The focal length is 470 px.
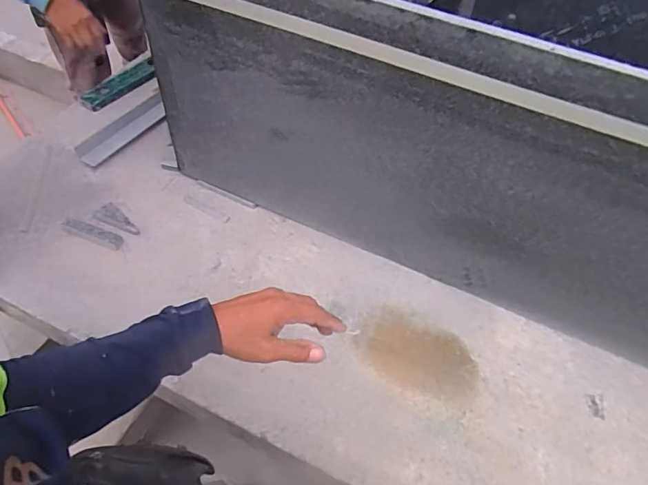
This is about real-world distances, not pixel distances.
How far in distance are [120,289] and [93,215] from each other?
0.19 m

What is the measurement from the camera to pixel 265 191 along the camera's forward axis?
0.99 metres

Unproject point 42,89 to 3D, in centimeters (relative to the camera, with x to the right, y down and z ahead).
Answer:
(-126.9, -68.8, 210.8)

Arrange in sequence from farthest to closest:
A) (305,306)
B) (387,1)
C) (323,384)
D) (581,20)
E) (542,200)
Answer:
(581,20) > (323,384) > (542,200) > (387,1) > (305,306)

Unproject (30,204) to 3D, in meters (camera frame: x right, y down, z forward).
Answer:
(-0.640, -0.082, 1.020)

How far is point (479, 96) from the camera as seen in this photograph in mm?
633

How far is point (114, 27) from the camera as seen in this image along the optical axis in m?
1.65

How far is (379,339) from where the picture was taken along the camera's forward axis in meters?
0.85

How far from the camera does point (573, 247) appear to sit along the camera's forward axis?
2.443 feet

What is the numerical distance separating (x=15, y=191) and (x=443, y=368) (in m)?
0.98

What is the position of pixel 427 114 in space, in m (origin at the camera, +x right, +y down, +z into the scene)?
(0.151, -0.188, 0.684)

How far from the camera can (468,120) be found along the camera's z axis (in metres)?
0.67

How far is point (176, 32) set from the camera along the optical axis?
30.92 inches

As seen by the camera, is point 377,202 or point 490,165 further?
point 377,202

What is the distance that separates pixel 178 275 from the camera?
3.054ft

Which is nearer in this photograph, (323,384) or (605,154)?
(605,154)

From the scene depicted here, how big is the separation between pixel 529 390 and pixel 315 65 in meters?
0.65

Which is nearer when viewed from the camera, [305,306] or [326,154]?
[305,306]

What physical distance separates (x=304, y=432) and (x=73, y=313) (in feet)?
1.59

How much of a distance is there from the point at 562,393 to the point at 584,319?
13.8 centimetres

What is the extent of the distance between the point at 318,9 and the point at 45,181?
76.7 cm

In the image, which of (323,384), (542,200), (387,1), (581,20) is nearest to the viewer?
(387,1)

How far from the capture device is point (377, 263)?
3.153ft
